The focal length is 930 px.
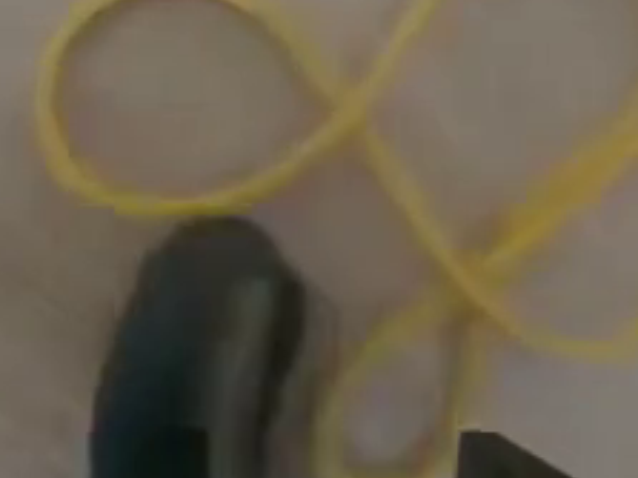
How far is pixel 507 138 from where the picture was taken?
109 mm

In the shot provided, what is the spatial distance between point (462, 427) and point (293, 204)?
0.04 m

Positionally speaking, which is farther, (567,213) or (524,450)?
(567,213)

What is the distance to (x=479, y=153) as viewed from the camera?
109mm

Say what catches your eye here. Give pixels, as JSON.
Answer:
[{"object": "twisted yellow band", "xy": [482, 221]}]

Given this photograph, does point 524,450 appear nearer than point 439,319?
Yes

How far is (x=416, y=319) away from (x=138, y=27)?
4.6cm

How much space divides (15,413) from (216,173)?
0.04 m

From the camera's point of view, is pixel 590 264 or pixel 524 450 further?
pixel 590 264

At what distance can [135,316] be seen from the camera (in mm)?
101

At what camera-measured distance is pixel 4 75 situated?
9.5 cm

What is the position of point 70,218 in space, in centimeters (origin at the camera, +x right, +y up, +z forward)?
(-2.7, 0.2, 10.0)

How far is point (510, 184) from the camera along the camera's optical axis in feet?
0.36

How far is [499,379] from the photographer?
4.59 inches

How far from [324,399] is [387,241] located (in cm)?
2.1

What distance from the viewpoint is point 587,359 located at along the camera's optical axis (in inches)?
4.67

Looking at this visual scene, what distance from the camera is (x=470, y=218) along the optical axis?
0.11 m

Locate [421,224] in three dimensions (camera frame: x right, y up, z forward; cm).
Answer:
(1.2, 0.1, 10.8)
